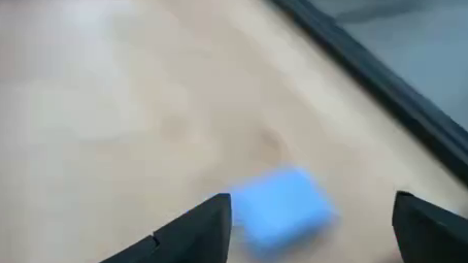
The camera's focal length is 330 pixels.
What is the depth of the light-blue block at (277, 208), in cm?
21.7
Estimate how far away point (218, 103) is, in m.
0.293
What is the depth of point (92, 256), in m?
0.198
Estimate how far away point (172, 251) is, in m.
0.066
